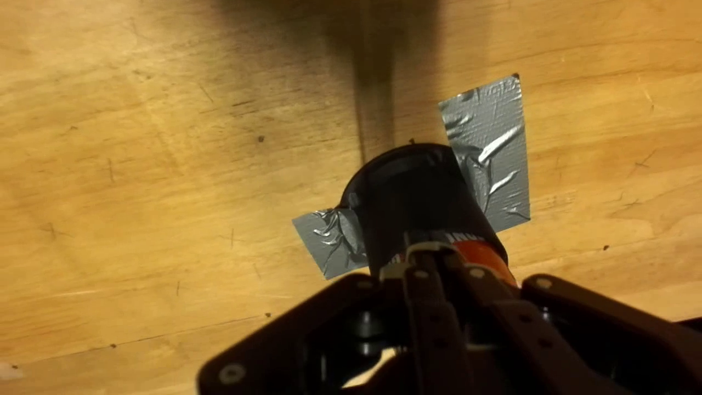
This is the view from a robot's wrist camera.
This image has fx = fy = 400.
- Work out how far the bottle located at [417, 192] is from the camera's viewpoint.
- Around 22.8 centimetres
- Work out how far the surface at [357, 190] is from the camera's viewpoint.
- Around 26.1 centimetres
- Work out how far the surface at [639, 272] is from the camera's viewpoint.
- Around 36.8 centimetres
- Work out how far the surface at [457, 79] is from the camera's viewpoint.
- Around 22.7 centimetres
